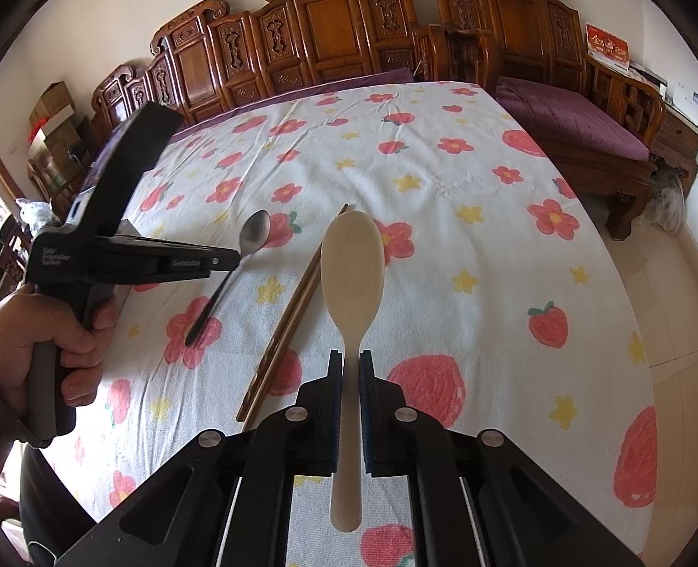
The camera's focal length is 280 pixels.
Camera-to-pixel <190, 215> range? 328 mm.
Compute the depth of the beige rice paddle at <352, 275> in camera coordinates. 139 mm.
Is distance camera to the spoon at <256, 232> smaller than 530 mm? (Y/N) Y.
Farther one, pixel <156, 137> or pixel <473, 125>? Pixel <473, 125>.
